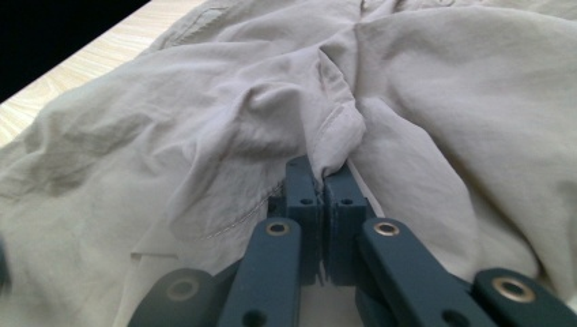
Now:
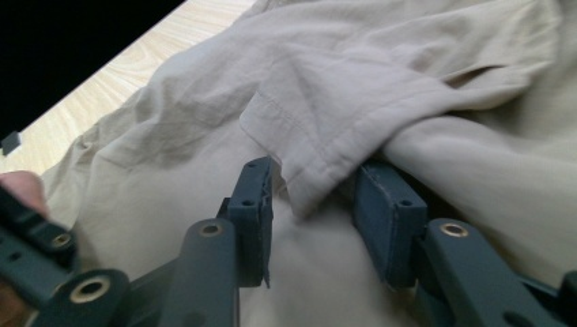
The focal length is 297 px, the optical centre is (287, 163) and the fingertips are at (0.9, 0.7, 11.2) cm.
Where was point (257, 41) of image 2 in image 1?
[142, 78]
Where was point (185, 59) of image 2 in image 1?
[74, 95]
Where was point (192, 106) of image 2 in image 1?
[79, 137]
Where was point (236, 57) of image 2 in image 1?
[121, 93]
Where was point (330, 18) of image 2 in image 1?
[208, 57]
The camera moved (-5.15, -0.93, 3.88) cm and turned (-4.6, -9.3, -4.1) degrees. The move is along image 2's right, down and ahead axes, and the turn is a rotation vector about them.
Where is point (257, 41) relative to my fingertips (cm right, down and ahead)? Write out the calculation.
In image 1: (142, 78)
Lens distortion: small
Without the rotation = (142, 78) rotated by (4.6, 9.3, 4.1) degrees = (202, 49)
Parallax in x = 202 - 257 = -55 px
Pixels from centre = 202 - 287 = -85 px
Depth = (focal length * move right - pixels from centre * move ahead) / parallax = (297 * (-5.15) - (-85) * 3.88) / (-55) = (-1529.55 - (-329.8)) / (-55) = -1199.75 / (-55) = 21.8 cm
Right of the camera = (x - centre x) * depth / focal length = (257 - 287) * 21.8 / 297 = -2.2 cm
Down from the camera = (y - centre y) * depth / focal length = (41 - 163) * 21.8 / 297 = -9.0 cm
From the fingertips = (right, down, depth) - fingertips = (-2.2, -9.0, 21.8) - (0.9, 0.7, 11.2) = (-3.1, -9.7, 10.6) cm
Between the fingers? no
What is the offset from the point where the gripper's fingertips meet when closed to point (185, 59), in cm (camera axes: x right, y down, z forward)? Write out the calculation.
In image 1: (74, 95)
Lens distortion: small
Without the rotation = (74, 95) rotated by (4.6, 9.3, 4.1) degrees = (142, 65)
Parallax in x = 142 - 185 = -43 px
Pixels from centre = 142 - 287 = -145 px
Depth = (focal length * move right - pixels from centre * move ahead) / parallax = (297 * (-5.15) - (-145) * 3.88) / (-43) = (-1529.55 - (-562.6)) / (-43) = -966.95 / (-43) = 22.5 cm
Right of the camera = (x - centre x) * depth / focal length = (185 - 287) * 22.5 / 297 = -7.7 cm
Down from the camera = (y - centre y) * depth / focal length = (59 - 163) * 22.5 / 297 = -7.9 cm
From the fingertips = (right, down, depth) - fingertips = (-7.7, -7.9, 22.5) - (0.9, 0.7, 11.2) = (-8.6, -8.6, 11.3) cm
Between the fingers? no
